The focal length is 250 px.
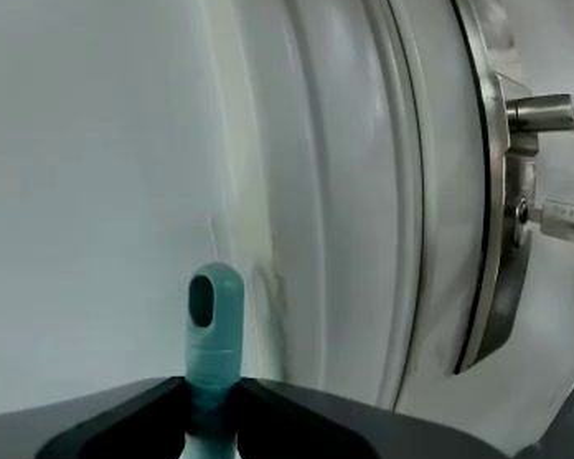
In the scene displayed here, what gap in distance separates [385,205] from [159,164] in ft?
0.36

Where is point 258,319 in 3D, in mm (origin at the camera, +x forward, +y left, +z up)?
(122, 13, -46)

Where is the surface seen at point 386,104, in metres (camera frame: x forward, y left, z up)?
(0.118, -0.050, 0.060)

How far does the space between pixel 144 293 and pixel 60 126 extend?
3.33 inches

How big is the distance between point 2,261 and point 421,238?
23.1cm

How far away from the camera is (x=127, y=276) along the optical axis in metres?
0.09

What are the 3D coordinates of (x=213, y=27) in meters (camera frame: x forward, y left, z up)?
(0.087, 0.025, 0.086)

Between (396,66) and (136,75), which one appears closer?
(136,75)

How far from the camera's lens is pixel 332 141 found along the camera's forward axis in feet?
0.37

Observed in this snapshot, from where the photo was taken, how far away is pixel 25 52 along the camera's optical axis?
0.199 ft

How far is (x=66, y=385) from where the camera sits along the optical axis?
0.09 m

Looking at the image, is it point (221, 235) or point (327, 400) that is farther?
point (221, 235)

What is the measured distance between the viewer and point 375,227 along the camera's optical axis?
131mm

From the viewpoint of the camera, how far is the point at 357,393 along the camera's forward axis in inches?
6.26

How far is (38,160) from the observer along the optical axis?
72 millimetres

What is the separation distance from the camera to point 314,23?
3.70 inches

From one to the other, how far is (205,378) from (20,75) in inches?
6.36

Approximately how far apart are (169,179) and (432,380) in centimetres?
23.3

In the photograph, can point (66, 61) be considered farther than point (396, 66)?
No

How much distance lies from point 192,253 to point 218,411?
0.07 metres

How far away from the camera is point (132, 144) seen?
0.286 feet
